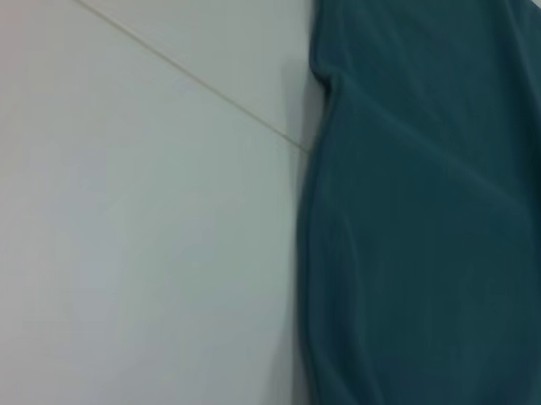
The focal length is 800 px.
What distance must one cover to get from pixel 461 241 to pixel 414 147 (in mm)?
49

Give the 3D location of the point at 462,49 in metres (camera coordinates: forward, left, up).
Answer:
(0.470, -0.111, 0.088)

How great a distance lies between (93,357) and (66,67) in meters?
0.10

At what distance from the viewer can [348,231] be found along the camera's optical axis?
0.29 meters

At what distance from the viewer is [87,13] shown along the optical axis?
27.6 centimetres

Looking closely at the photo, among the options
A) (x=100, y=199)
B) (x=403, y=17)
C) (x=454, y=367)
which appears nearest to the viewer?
(x=100, y=199)

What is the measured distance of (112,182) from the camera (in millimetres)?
240

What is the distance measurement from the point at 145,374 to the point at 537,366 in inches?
7.47

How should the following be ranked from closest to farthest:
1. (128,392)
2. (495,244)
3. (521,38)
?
(128,392) < (495,244) < (521,38)

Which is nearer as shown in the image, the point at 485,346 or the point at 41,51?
the point at 41,51

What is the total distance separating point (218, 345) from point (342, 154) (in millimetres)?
118

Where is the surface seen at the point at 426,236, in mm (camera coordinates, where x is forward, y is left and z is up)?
(333, -65, -14)

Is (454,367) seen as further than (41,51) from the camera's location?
Yes

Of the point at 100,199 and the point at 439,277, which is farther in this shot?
the point at 439,277

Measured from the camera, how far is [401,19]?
0.44 metres

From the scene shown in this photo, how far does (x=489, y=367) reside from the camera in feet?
1.01

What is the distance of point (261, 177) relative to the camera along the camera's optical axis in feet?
0.95

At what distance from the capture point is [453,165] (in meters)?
0.38

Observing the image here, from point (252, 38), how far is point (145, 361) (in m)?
0.17

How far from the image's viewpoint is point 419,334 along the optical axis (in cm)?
29.2

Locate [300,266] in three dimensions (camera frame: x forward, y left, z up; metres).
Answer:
(0.274, -0.010, -0.022)

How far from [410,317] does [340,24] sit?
15.7 cm

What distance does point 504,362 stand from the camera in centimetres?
31.8
